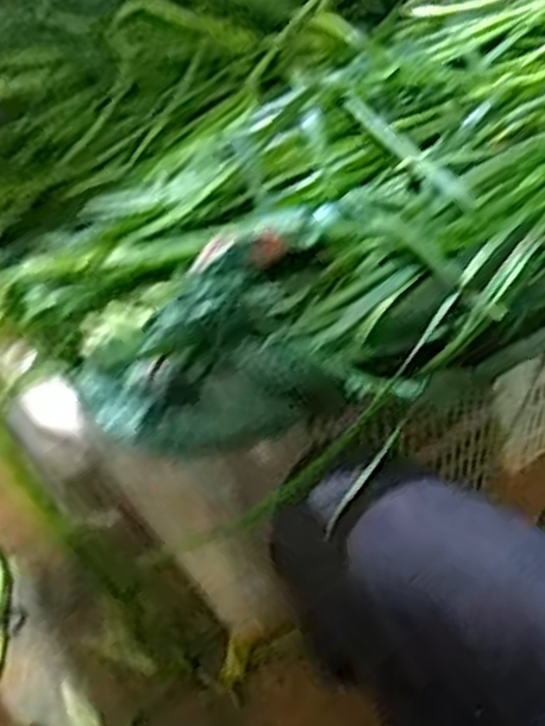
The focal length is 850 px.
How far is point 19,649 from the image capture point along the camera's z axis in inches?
39.11

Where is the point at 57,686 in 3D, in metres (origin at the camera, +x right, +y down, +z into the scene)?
(-0.226, 0.351, 0.949)

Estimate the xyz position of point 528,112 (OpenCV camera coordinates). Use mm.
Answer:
(183, -178, 593)

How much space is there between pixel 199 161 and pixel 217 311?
209 millimetres

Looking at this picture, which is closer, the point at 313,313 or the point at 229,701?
the point at 313,313

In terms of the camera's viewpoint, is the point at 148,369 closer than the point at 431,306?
Yes

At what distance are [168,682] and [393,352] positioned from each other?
1.860 feet

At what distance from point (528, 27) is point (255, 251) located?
12.82 inches

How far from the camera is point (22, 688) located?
3.143 ft

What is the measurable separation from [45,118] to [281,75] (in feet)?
0.64

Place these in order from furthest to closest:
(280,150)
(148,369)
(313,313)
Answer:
(280,150), (313,313), (148,369)

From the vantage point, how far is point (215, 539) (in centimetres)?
60.4

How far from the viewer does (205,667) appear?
91.4 centimetres

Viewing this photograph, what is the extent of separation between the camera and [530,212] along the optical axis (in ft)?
1.80

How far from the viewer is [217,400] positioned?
497 millimetres

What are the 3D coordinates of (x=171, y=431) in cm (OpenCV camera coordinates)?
(-5.4, 4.0, 49.3)

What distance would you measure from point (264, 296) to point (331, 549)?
15.1 centimetres

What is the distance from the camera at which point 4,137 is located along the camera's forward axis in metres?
0.74

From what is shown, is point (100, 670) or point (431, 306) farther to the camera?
point (100, 670)

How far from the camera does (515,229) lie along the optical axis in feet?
1.80

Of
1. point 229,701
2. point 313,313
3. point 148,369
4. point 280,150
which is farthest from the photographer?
point 229,701

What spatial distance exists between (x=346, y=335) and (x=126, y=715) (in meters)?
0.59

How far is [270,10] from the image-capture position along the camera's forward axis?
848 millimetres
